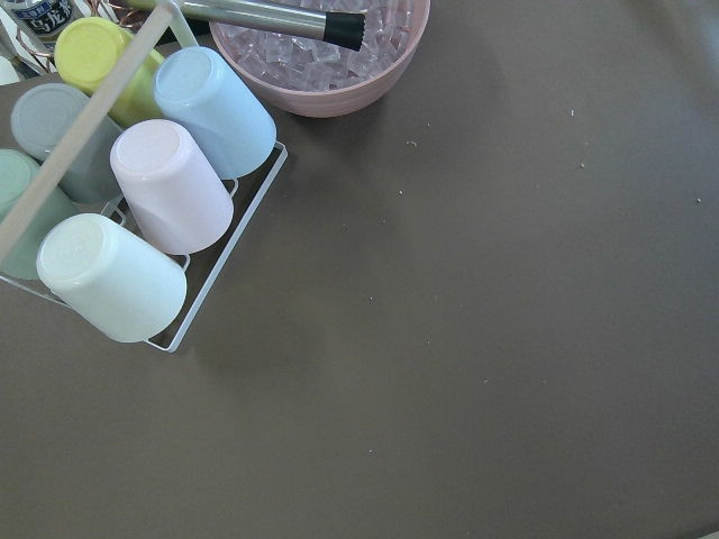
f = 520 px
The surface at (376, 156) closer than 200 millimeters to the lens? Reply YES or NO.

NO

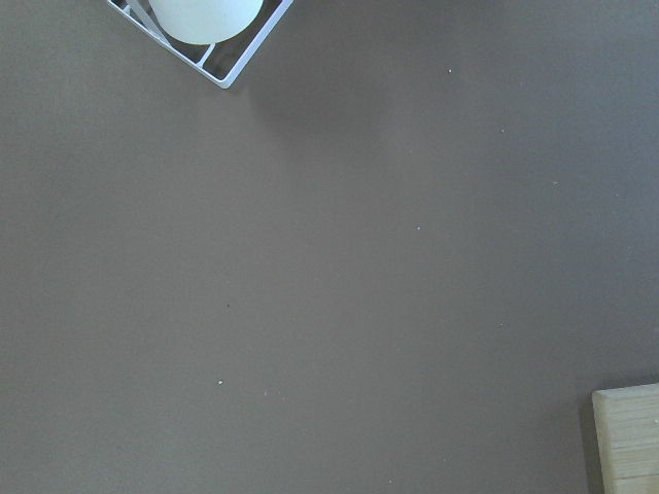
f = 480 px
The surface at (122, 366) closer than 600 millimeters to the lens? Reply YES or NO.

YES

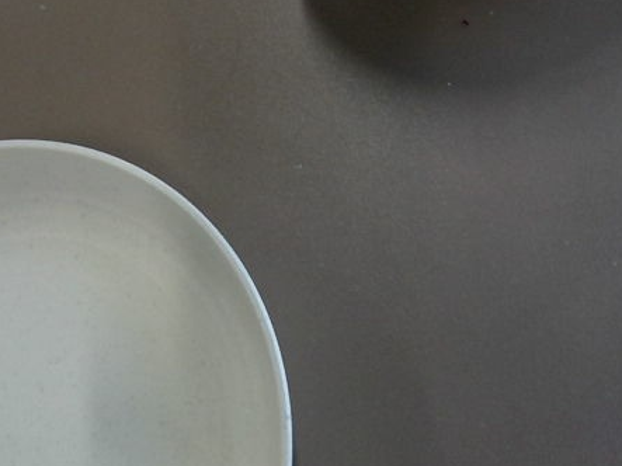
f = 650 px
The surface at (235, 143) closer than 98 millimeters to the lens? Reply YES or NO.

NO

